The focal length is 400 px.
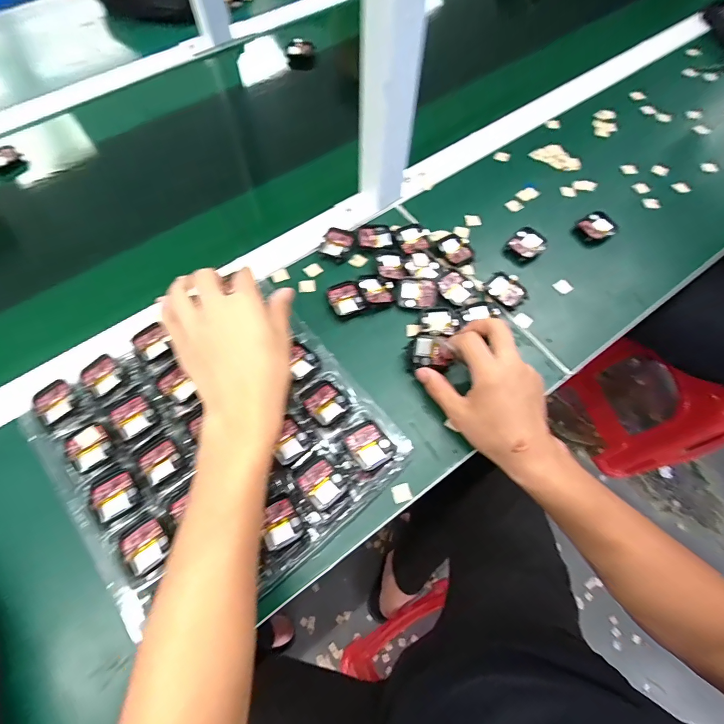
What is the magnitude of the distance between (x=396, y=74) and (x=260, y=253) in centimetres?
22.9

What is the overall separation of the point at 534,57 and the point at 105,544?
1160mm

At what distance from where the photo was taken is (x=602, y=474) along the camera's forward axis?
1149 mm

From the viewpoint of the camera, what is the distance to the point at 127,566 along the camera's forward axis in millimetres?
317

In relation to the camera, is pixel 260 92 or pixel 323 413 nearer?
pixel 323 413

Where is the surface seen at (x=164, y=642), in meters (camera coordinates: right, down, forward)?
(-0.117, 0.167, 0.229)

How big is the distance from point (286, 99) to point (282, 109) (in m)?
0.020

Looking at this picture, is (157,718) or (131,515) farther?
(131,515)

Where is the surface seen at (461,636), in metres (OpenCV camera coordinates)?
(0.115, 0.320, 0.456)

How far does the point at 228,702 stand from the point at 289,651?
0.805 m

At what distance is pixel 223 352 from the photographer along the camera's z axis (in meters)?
0.305

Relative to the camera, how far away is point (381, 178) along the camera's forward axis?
0.477m

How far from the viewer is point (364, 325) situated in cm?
44.8

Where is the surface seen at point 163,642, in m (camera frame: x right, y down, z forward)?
(-0.118, 0.167, 0.230)

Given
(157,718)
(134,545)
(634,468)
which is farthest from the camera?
(634,468)

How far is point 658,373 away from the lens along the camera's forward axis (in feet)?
4.232

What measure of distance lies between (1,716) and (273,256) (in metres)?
0.468

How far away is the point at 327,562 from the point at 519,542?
34.8cm

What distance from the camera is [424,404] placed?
16.22 inches

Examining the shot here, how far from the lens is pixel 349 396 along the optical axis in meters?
0.384

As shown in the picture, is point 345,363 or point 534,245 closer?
point 345,363

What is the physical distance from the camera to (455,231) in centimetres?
50.2

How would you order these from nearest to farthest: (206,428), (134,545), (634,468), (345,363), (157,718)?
(157,718), (206,428), (134,545), (345,363), (634,468)
